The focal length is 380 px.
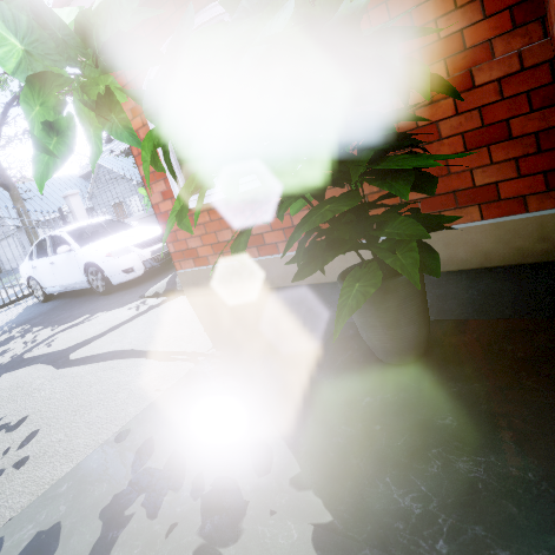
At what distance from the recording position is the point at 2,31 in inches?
36.2

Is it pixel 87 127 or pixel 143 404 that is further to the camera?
pixel 143 404

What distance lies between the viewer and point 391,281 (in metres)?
1.27

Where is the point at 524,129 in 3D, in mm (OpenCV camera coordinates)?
(1525, -936, 2428)

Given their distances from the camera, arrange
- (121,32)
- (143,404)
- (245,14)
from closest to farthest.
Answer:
(245,14) → (121,32) → (143,404)

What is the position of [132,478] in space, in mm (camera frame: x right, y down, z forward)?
(-601, 818, 1579)

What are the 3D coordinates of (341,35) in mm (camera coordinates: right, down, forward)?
(173, -668, 1002)

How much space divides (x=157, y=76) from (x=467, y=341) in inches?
148

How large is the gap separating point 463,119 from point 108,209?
27.9 meters

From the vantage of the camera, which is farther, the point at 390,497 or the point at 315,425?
the point at 315,425

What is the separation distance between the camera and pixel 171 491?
1.45m

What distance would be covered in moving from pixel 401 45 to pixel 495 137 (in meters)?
0.88

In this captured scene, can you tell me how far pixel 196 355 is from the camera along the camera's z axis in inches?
116

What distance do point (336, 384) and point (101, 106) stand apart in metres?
1.40

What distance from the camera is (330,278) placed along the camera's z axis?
11.8ft

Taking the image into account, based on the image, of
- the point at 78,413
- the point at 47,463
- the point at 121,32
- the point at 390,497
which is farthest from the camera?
the point at 78,413

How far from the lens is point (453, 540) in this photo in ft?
2.73

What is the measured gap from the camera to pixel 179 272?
4703mm

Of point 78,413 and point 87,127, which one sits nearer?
point 87,127

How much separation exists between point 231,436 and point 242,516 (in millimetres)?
654

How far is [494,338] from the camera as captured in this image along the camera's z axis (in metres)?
1.42

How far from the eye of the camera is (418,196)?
114 inches

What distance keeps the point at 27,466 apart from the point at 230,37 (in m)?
2.50
